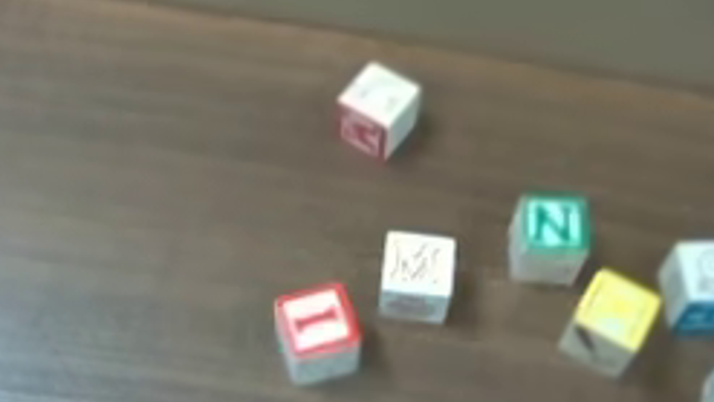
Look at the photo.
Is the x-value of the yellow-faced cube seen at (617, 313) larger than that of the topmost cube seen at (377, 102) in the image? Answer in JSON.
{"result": "yes"}
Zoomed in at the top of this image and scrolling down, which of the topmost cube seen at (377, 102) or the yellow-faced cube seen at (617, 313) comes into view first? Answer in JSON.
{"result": "the topmost cube"}
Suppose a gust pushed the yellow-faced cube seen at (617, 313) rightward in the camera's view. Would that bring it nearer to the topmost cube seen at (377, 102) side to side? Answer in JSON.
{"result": "no"}
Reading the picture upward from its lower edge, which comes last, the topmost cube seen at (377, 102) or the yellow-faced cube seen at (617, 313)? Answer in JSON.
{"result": "the topmost cube"}
